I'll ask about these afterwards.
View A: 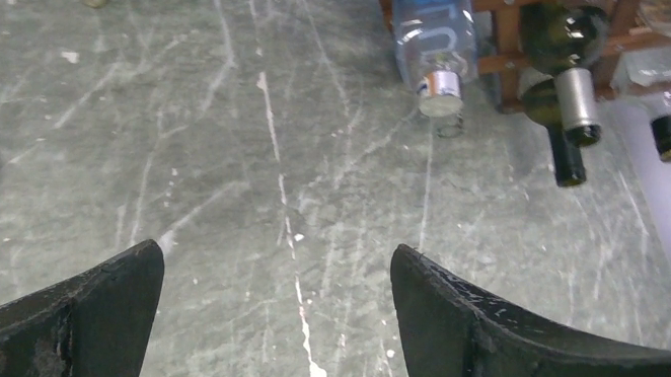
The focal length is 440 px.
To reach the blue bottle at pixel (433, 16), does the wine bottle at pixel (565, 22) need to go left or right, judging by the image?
left

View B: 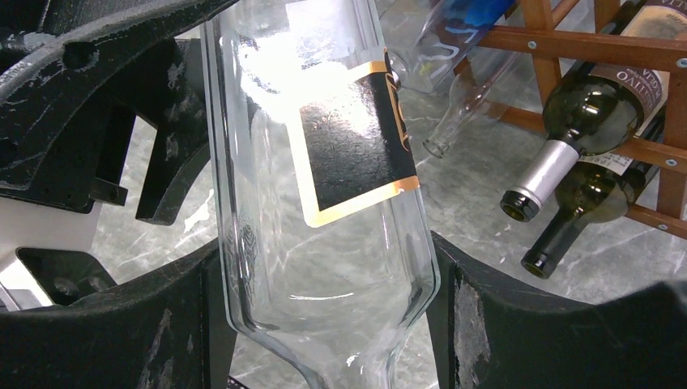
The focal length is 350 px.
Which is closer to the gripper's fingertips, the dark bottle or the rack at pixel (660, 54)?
rack

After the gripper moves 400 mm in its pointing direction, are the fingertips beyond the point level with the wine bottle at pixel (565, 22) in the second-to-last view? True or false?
True.

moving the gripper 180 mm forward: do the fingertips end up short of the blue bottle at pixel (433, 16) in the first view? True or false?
True.

